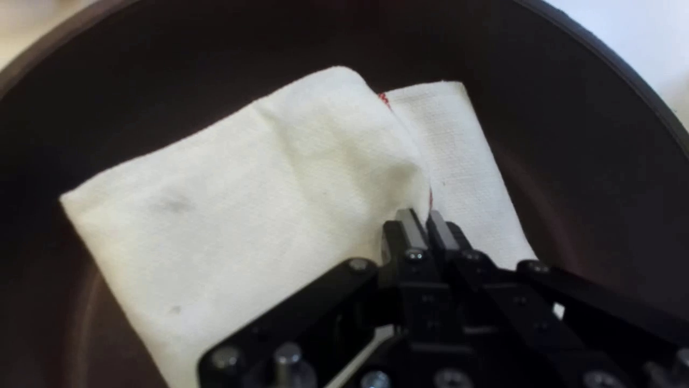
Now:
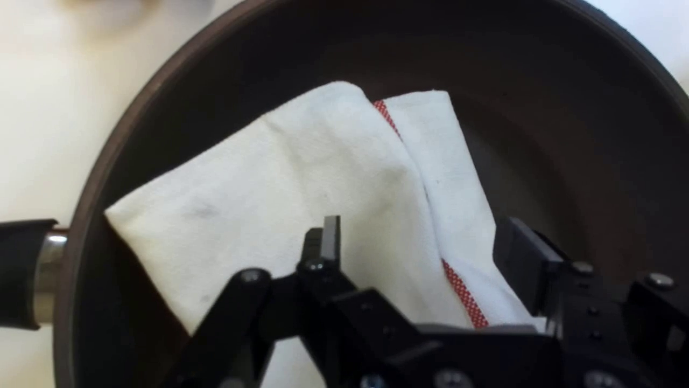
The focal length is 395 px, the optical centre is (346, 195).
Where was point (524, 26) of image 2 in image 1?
[477, 31]
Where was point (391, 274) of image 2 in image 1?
hidden
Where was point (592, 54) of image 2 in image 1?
[556, 62]
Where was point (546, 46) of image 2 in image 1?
[503, 53]
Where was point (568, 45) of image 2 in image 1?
[528, 52]
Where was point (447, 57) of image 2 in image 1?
[395, 67]
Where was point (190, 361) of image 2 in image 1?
on the gripper
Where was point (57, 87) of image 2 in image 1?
out of view
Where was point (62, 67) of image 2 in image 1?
out of view
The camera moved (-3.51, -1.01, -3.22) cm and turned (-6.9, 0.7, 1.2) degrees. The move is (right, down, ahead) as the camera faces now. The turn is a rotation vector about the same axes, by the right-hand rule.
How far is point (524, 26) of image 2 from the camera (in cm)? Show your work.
Same point in image 1: (477, 31)
Lens distortion: small
Corrected for the turn = (477, 31) rotated by (6.9, -0.7, -1.2) degrees = (475, -30)
Disparity in y = -30 − 26 = -56 px
Pixels from centre = -30 − 195 = -225 px
Depth = (focal length × move down − pixels from centre × move ahead) ÷ disparity = (395 × (-1.01) − (-225) × (-3.22)) ÷ (-56) = (-398.95 − 724.5) ÷ (-56) = -1123.45 ÷ (-56) = 20.1 cm
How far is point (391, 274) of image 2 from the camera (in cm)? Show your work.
Same point in image 1: hidden, so can't triangulate
Depth ≈ 17.7 cm
